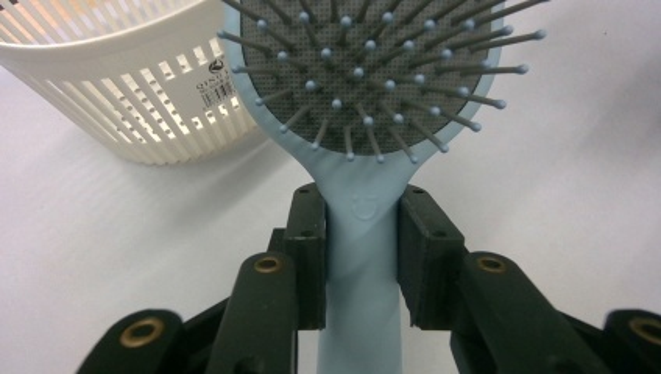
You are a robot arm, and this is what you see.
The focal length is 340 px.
Question: Check the photo: how much farther is the spot at pixel (473,172) than the spot at pixel (223,285) in millimeters? A rough figure will do. Just the number.
Answer: 31

Question: How far from the camera would you say the spot at pixel (167,208) is in millimeters? A rough figure will do. Just the number.
Answer: 211

Question: Please compute the straight-line distance between the spot at pixel (223,285) and the spot at pixel (657,192). Measure in millimeters. A rough figure will do. Just the number.
Answer: 271

Question: How far off is the spot at pixel (657,192) from whoever took this picture in millimeters? A rough figure will do. Just the number.
Answer: 211

Question: More than 30 millimeters between the camera and the spot at pixel (243,39)? True or false?
Answer: true

